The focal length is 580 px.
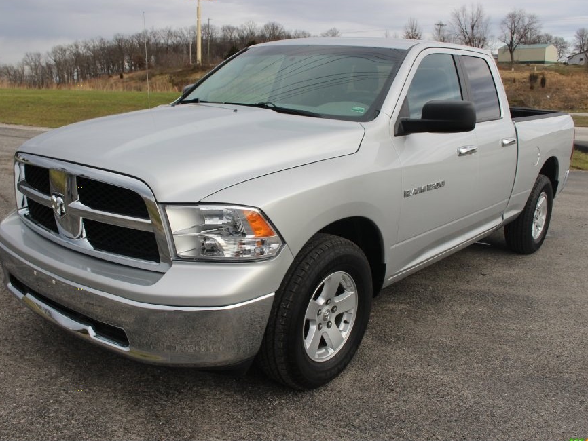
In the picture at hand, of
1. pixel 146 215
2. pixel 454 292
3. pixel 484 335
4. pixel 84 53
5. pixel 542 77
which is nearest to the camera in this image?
pixel 146 215

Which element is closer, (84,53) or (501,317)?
(501,317)

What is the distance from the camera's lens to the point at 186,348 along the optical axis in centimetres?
251

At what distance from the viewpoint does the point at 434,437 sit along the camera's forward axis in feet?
8.95

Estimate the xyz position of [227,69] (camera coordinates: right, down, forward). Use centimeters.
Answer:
(-51, -117, 449)

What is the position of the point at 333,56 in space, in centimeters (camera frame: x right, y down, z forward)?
(27, -112, 397)

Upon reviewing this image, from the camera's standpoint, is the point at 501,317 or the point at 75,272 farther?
the point at 501,317

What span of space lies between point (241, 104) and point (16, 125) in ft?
51.3

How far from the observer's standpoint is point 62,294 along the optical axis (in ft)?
9.03

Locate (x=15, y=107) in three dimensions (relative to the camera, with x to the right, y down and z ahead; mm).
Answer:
(-10522, -4278, 21899)

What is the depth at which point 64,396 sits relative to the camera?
9.66ft

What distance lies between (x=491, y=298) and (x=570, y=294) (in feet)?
2.21

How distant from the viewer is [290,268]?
9.02ft

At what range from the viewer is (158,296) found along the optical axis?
244cm

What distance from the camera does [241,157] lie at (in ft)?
8.88

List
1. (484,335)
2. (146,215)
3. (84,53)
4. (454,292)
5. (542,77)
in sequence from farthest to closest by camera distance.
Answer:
(84,53) > (542,77) > (454,292) > (484,335) > (146,215)

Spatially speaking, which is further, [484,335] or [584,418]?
[484,335]

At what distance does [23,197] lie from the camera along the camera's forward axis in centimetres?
334

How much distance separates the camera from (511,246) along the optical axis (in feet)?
18.5

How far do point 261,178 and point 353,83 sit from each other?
135 cm

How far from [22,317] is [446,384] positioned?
269cm

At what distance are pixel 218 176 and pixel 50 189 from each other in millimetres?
958

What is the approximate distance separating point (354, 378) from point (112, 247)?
149 centimetres
